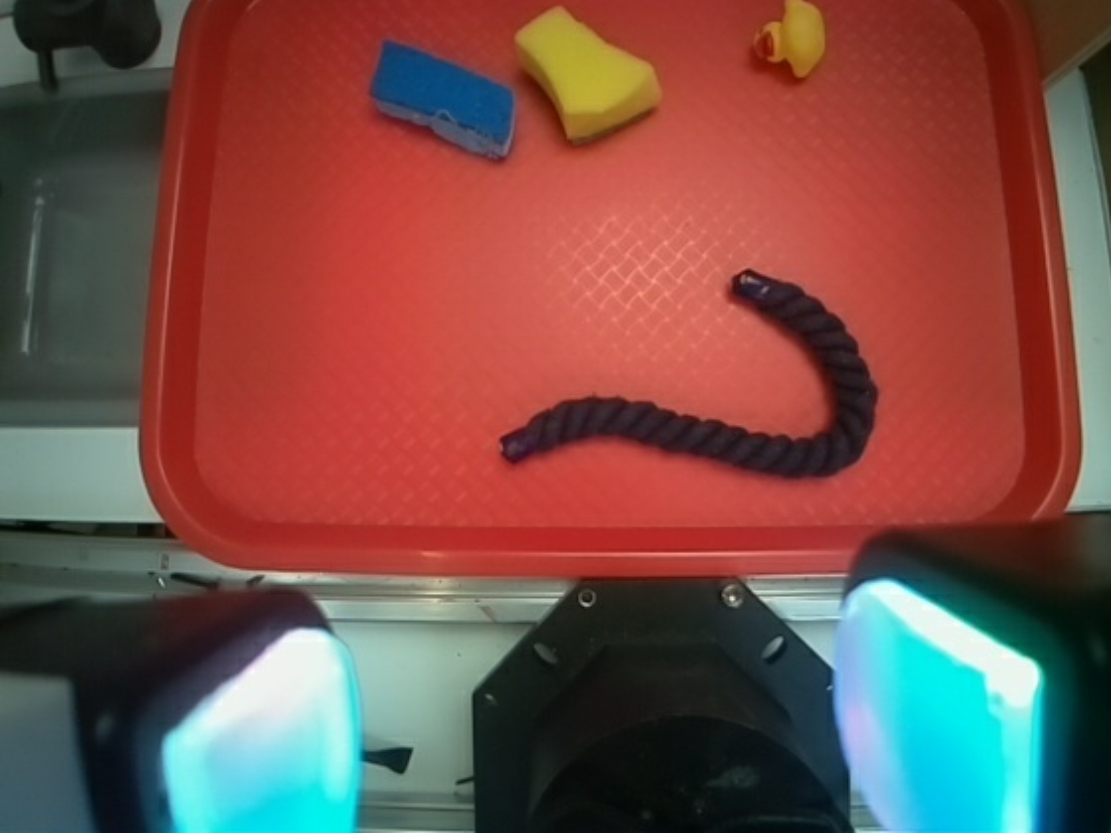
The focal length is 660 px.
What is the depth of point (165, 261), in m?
0.282
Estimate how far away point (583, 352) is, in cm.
28.9
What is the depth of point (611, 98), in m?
0.270
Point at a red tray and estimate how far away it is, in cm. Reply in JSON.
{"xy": [219, 376], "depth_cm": 28.8}
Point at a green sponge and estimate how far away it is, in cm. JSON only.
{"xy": [585, 74], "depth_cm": 27.1}
